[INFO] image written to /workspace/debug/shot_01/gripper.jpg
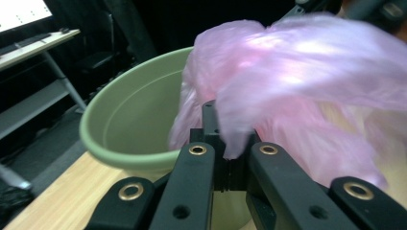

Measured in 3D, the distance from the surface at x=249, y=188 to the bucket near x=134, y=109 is 25 cm.
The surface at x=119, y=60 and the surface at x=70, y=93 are 53 cm apart.
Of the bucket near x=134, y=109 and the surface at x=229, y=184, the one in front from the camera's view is the surface at x=229, y=184.
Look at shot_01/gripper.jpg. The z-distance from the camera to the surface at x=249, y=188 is 8 cm.
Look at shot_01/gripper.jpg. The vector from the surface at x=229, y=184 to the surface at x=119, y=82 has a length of 24 cm.
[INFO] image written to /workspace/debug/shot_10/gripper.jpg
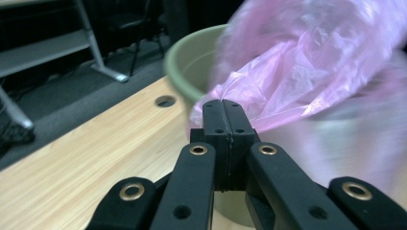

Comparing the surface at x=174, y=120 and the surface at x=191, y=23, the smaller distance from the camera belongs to the surface at x=174, y=120.
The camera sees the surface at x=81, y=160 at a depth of 35 cm.
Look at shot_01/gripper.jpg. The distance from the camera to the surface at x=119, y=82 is 28 cm.
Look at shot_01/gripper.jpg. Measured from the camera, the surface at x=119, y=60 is 196 cm away.
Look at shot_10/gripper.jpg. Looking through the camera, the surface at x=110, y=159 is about 35 cm away.
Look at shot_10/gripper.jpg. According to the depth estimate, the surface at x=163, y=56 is 225 cm from the camera.
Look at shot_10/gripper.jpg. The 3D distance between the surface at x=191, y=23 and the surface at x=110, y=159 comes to 136 cm.
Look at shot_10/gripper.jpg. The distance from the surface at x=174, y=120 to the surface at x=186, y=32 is 123 cm.
